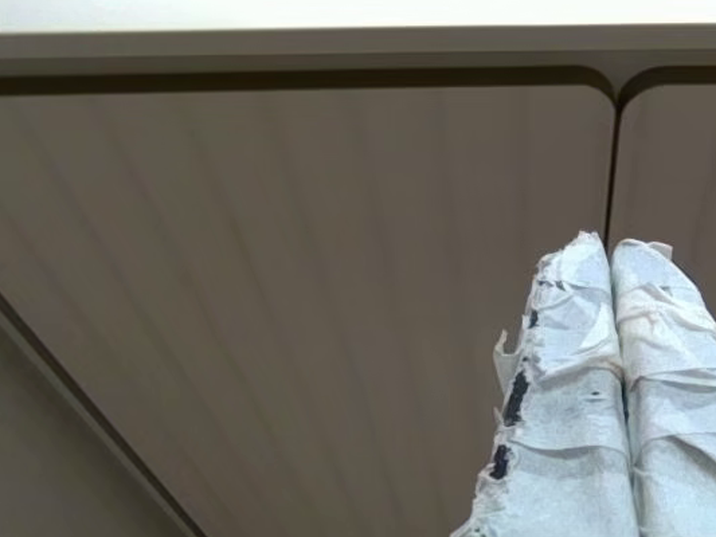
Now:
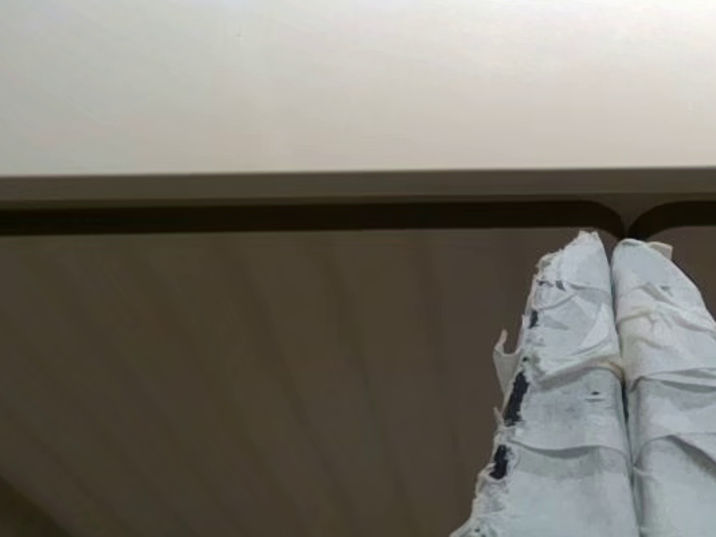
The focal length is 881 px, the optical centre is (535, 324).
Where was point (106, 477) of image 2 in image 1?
[143, 362]
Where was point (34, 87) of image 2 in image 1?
out of view
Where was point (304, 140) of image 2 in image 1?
[337, 4]
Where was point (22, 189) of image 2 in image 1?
[93, 46]
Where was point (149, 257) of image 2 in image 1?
[199, 115]
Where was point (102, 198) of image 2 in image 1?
[162, 54]
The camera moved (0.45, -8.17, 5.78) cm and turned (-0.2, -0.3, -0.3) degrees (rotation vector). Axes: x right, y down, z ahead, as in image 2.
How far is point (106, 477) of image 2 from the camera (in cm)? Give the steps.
In image 1: (143, 362)
Lens distortion: small
With the camera's turn undone = (143, 362) rotated by (0.2, 0.3, 0.3) degrees = (148, 357)
Disparity in y = 357 - 477 = -120 px
Pixels from centre = 357 - 324 = 33 px
Depth = (focal length * move down - pixels from centre * move ahead) / disparity = (881 * (-8.17) - 33 * 5.78) / (-120) = (-7197.77 - 190.74) / (-120) = -7388.51 / (-120) = 61.6 cm
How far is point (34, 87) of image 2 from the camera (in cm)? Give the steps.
In image 1: out of view, so can't triangulate
Depth ≈ 39.8 cm
